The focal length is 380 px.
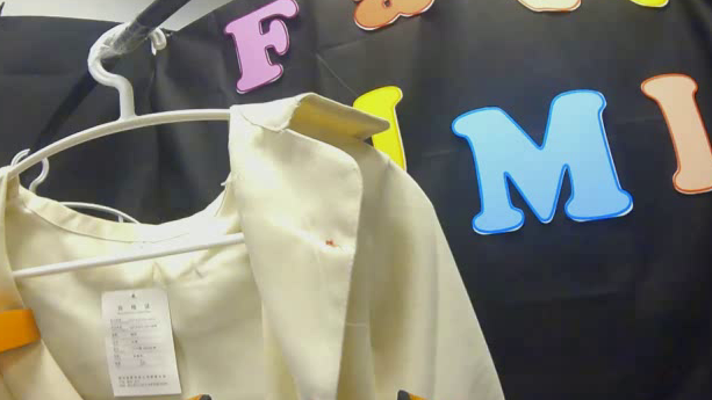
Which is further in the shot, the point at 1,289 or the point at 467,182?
the point at 467,182

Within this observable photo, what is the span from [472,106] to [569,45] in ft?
0.990

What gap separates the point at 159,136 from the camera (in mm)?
1141

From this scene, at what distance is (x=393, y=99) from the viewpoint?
80.7 cm

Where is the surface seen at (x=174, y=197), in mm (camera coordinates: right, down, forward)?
(-583, -21, 1096)

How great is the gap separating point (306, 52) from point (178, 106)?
50.9 centimetres

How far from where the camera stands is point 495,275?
2.315 feet

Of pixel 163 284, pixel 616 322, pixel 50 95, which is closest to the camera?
pixel 163 284

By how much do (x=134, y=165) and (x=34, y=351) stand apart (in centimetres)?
113.2

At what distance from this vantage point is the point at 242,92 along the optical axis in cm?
99.1

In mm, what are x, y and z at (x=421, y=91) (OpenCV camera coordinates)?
(149, -277, 786)

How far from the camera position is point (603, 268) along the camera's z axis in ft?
2.029

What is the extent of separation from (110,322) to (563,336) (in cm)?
78.8

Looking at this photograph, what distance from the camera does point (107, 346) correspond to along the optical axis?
21.5 centimetres

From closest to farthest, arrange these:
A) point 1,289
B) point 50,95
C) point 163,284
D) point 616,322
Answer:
point 1,289, point 163,284, point 616,322, point 50,95

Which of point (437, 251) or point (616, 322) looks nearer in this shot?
point (437, 251)

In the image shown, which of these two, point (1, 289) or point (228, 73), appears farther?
point (228, 73)

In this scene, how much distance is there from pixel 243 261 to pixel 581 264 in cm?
67.2

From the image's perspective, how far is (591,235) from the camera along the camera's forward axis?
2.077ft

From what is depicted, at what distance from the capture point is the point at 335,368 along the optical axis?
173 millimetres

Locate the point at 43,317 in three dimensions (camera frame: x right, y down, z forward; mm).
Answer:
(-221, 88, 180)

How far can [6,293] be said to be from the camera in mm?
155

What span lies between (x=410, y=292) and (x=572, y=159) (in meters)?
0.598
